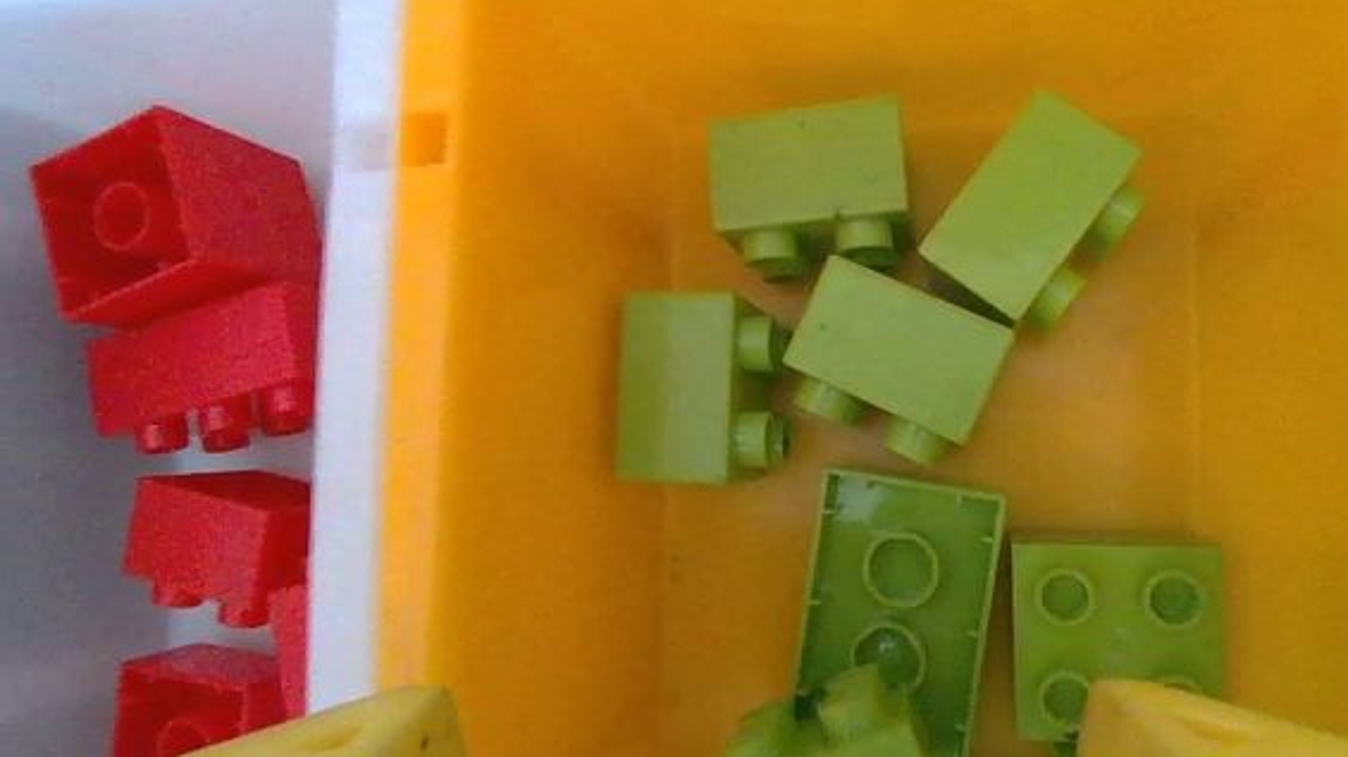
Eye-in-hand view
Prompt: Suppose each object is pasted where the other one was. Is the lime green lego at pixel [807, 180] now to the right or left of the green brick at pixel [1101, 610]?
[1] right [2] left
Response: 1

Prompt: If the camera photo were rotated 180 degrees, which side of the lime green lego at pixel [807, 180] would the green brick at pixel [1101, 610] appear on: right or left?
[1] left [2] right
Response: 1

